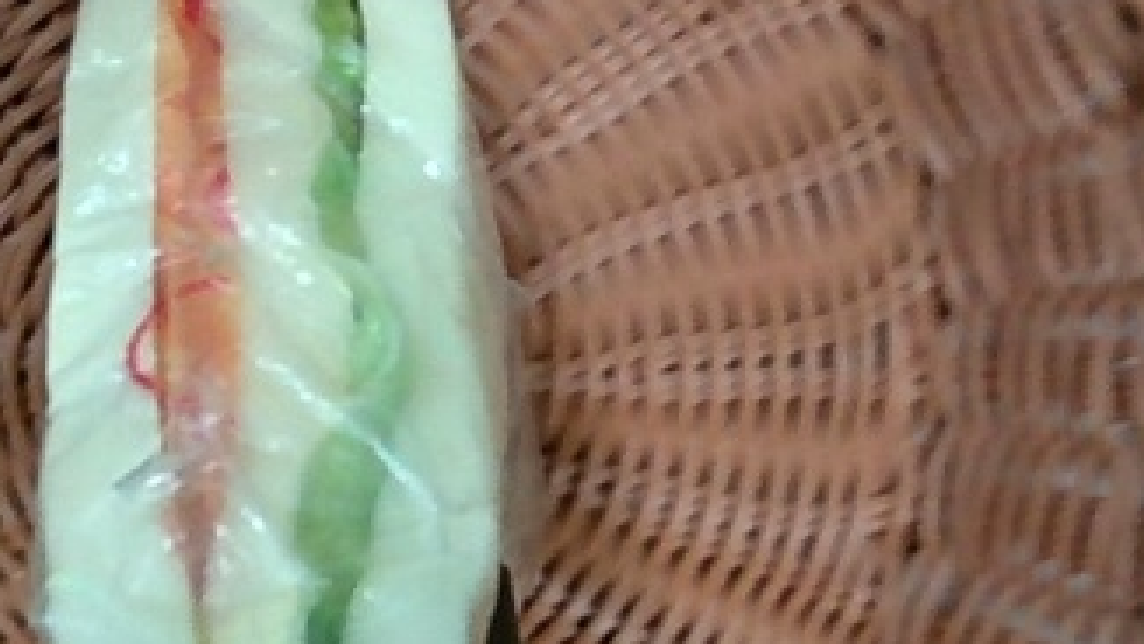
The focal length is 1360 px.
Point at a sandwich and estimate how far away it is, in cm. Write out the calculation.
Position in the image: (274, 320)
Opposite edges: (46, 427), (500, 452)
Size in the image = sqrt((500 - 46)^2 + (452 - 427)^2) = 455 px
Real size ≈ 4.3 cm
Distance from the camera = focal length * real size / size in the image = 1360 * 4.3 / 455 = 12.9 cm
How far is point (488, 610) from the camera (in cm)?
12.7
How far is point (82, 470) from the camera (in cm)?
12.4
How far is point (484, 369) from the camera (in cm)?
13.6
